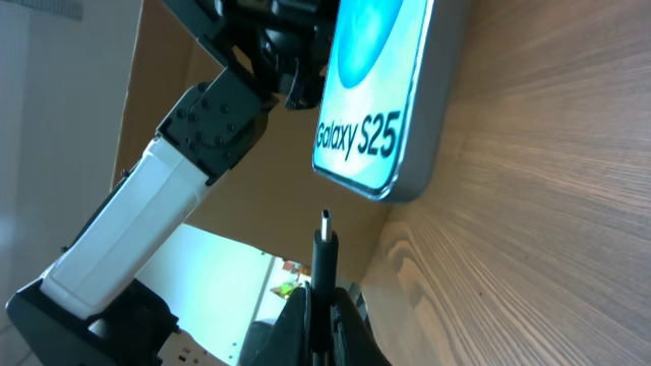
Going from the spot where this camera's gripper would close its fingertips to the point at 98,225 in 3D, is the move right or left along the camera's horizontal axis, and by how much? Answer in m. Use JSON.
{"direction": "left", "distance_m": 0.181}

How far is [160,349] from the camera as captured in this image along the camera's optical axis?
32.5 cm

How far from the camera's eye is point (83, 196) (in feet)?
7.940

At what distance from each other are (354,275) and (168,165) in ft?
2.410

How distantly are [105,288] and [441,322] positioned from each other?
1.383 ft

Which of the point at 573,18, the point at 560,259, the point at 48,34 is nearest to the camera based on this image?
the point at 560,259

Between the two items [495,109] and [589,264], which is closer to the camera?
[589,264]

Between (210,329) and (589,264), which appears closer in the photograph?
(589,264)

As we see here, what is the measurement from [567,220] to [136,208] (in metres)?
0.393

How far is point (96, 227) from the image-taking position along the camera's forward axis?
0.266 metres

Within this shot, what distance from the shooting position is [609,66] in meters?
0.328

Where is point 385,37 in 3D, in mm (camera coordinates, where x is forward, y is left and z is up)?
(73, -14, 32)

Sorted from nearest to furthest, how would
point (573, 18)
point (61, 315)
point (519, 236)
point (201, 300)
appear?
point (61, 315), point (519, 236), point (573, 18), point (201, 300)

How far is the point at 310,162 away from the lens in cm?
82.7

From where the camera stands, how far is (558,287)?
0.306m

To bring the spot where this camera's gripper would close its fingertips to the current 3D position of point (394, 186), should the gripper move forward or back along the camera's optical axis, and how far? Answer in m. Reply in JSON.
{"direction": "back", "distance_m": 0.034}

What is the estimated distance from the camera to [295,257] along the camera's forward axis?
2.901 feet

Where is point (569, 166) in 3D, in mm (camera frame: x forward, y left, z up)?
(338, -256, 17)

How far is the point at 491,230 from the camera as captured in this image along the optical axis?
430 millimetres

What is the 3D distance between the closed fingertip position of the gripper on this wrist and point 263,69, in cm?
19.4

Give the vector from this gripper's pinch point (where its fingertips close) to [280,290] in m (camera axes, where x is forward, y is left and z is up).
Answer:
(2.485, 0.328, -0.809)

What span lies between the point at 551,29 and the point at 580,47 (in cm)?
7.9

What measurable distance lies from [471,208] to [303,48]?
401 millimetres

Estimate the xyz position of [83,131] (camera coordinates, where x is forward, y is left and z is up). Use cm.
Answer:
(233.1, 170.0, 36.3)

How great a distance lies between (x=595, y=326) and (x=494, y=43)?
499 millimetres

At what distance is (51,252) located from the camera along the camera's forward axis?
2.496 meters
